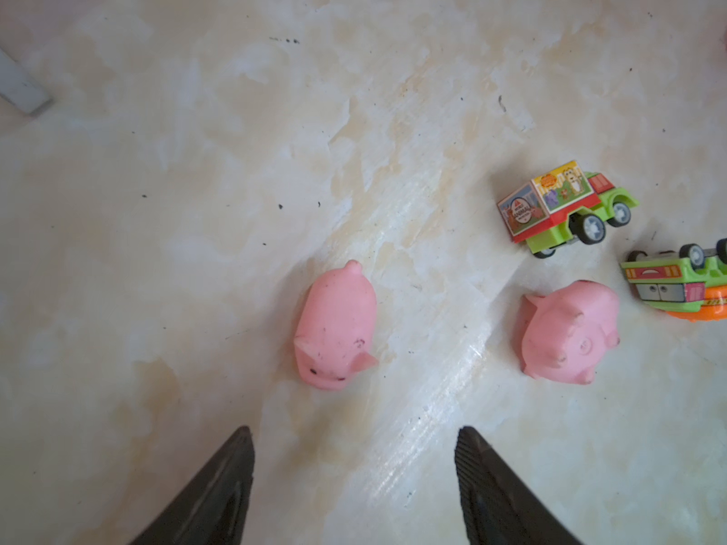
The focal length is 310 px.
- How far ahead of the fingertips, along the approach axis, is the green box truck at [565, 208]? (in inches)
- Around 2.9 in
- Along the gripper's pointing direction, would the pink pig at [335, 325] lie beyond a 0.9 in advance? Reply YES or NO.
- YES
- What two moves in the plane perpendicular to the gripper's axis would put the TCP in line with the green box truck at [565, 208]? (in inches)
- Right: 3.8 in, up: 1.9 in
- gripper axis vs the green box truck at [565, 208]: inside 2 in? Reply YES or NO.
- NO
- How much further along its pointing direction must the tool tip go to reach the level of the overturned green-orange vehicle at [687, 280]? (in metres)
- Around 0.066 m
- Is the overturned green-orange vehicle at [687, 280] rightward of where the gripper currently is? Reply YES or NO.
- YES
